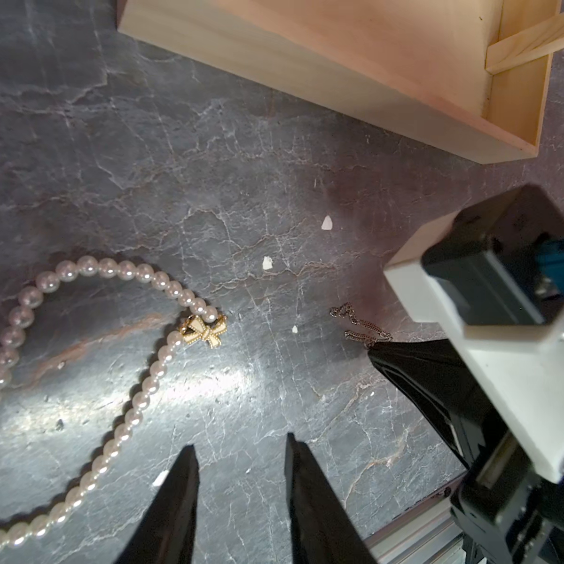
how far in front of the tool tip is the gold bow clasp seen at x=204, y=332, along the approach
Use a full sentence.
Counting only the direction the gripper points, the gold bow clasp seen at x=204, y=332 is ahead of the jaw tips by 6.4 cm.

is the gold bow clasp seen at x=204, y=332 left of the jaws
Answer yes or no.
Yes.

